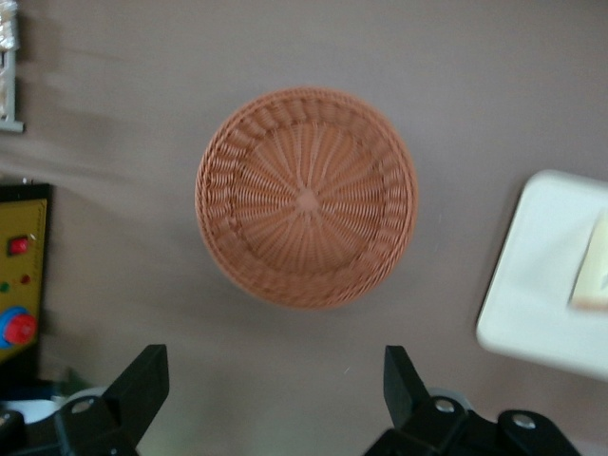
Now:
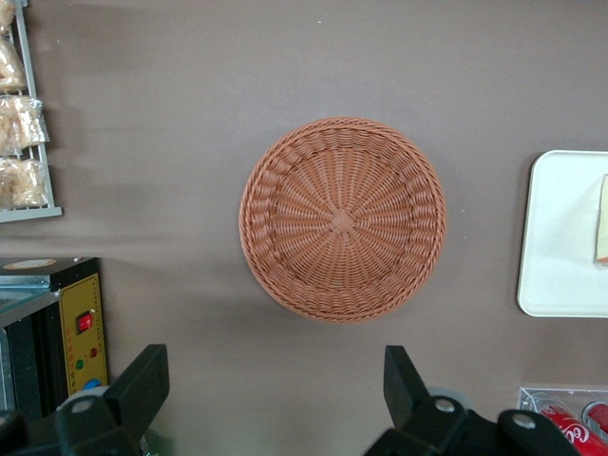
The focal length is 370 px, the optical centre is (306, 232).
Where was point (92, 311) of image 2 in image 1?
[32, 237]
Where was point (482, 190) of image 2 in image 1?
[464, 201]
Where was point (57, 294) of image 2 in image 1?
out of view
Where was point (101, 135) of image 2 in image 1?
[77, 57]
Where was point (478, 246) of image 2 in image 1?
[447, 259]
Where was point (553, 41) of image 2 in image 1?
[578, 54]
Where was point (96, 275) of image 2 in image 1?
[44, 202]
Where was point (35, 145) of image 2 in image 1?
[4, 51]
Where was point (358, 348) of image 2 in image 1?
[300, 337]
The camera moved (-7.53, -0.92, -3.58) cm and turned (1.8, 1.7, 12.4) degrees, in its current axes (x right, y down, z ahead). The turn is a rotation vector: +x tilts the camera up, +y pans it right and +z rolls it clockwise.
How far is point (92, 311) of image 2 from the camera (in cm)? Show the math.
Same point in image 1: (32, 237)
Lens distortion: small
With the camera's turn undone = (32, 237) rotated by (-1.8, -1.7, -12.4) degrees = (23, 310)
Disparity in x = 23 - 92 = -69 px
Pixels from centre = 23 - 306 = -283 px
Depth = (focal length * move right - pixels from centre * move ahead) / disparity = (370 * (-7.53) - (-283) * (-3.58)) / (-69) = (-2786.1 - 1013.14) / (-69) = -3799.24 / (-69) = 55.1 cm
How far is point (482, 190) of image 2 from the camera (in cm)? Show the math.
Same point in image 1: (464, 201)
Lens distortion: small
With the camera's turn undone = (464, 201) rotated by (-1.8, -1.7, -12.4) degrees = (442, 181)
Disparity in x = 442 - 482 = -40 px
Pixels from centre = 442 - 306 = 136 px
Depth = (focal length * move right - pixels from centre * move ahead) / disparity = (370 * (-7.53) - 136 * (-3.58)) / (-40) = (-2786.1 - (-486.88)) / (-40) = -2299.22 / (-40) = 57.5 cm
